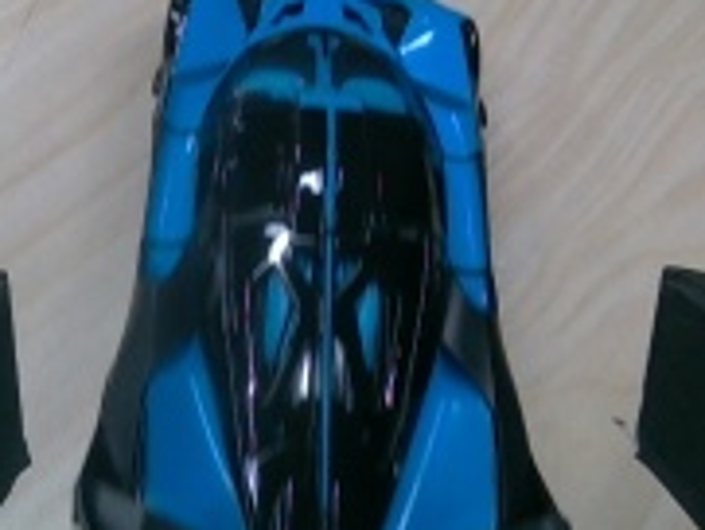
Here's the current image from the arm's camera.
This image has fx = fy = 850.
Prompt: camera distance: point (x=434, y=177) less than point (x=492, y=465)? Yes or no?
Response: No.

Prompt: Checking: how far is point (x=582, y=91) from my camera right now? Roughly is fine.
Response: 22 cm.

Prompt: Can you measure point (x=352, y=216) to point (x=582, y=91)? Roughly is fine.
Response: 10 cm.

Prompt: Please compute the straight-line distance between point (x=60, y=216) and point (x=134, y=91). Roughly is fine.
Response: 4 cm.

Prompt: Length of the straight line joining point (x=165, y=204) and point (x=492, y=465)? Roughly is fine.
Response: 7 cm.

